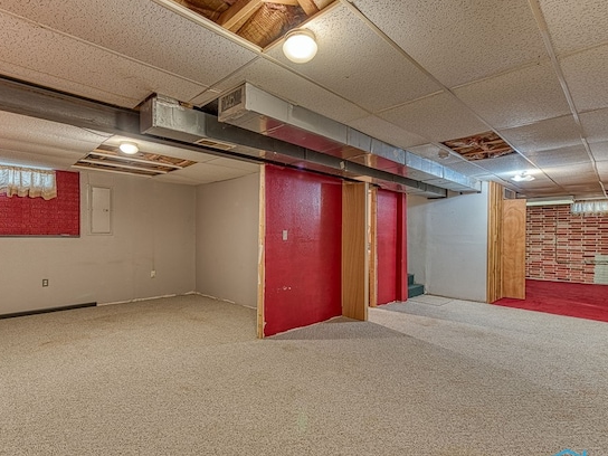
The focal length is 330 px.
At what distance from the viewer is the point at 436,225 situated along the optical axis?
6.67 m

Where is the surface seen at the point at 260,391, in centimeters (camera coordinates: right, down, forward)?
(-32, 123, 244)

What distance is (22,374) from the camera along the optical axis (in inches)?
107

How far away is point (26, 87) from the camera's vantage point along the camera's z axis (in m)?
2.27

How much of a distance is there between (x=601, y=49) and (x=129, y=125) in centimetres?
317

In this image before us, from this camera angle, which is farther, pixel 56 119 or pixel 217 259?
pixel 217 259

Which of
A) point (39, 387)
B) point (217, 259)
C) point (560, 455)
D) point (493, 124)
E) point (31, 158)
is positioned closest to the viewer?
point (560, 455)

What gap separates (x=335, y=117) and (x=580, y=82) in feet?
5.53

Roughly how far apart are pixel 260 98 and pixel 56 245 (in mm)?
4532

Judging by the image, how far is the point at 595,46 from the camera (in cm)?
176

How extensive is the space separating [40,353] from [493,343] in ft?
15.3

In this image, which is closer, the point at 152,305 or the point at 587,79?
the point at 587,79

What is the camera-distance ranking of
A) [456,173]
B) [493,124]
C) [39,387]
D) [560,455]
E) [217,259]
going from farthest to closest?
[217,259], [456,173], [493,124], [39,387], [560,455]

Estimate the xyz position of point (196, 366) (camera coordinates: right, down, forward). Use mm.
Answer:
(-961, 1233, 2916)

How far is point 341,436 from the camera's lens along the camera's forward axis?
191cm

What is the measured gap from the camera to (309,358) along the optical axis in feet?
10.2

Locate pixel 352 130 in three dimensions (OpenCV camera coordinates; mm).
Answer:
(462, -925, 3144)

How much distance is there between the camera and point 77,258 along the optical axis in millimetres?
5191

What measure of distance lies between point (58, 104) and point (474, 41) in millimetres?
2730

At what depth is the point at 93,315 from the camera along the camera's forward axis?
15.4 ft

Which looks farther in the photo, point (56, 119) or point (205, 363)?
point (205, 363)

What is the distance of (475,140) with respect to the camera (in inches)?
137

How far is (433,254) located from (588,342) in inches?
125
